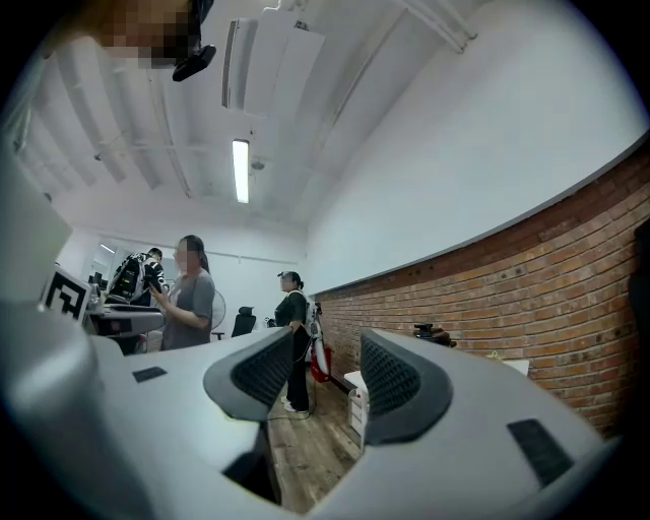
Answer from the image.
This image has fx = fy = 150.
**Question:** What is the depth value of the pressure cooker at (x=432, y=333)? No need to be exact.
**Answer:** ~60 cm.

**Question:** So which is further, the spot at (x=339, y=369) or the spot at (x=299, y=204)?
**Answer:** The spot at (x=299, y=204).

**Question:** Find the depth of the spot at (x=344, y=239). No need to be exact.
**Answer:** ~195 cm.

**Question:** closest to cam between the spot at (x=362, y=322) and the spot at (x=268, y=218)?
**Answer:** The spot at (x=362, y=322).

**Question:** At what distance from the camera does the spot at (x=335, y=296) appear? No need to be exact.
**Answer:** ~231 cm.

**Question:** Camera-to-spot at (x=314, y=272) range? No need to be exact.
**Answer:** ~291 cm.

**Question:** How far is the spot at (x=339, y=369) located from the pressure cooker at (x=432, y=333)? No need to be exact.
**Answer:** ~174 cm.

